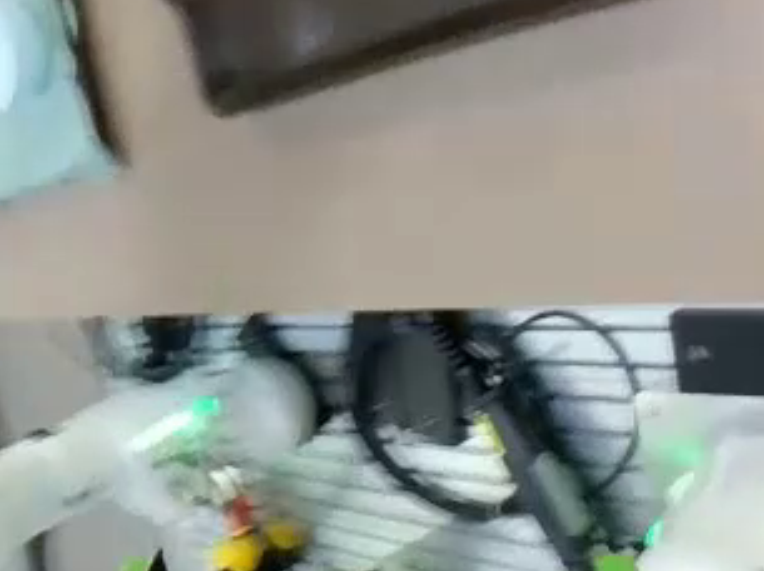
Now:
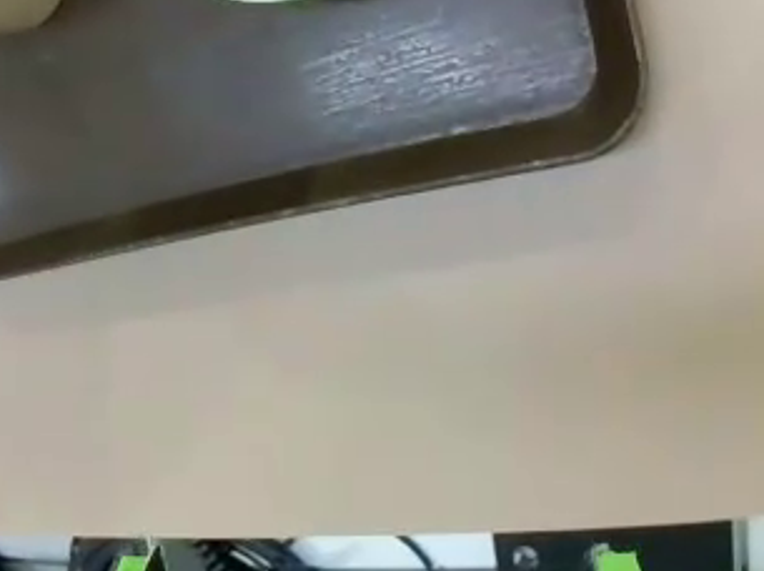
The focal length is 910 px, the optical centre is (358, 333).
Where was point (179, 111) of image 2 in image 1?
out of view
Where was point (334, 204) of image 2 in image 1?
[478, 34]
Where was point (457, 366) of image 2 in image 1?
[583, 162]
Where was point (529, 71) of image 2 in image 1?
out of view
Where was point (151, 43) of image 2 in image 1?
out of view
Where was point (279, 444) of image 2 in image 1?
[462, 227]
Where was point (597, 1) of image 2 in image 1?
out of view
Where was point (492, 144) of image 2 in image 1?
out of view
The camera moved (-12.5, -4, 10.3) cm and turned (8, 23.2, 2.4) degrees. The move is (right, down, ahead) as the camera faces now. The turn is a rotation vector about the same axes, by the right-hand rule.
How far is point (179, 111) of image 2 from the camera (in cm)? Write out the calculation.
Same point in image 1: out of view, so can't triangulate
Depth by eye ≈ 41.2 cm
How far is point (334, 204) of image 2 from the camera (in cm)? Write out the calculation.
Same point in image 1: (478, 34)
Lens distortion: too large to triangulate
Depth by eye ≈ 37.0 cm
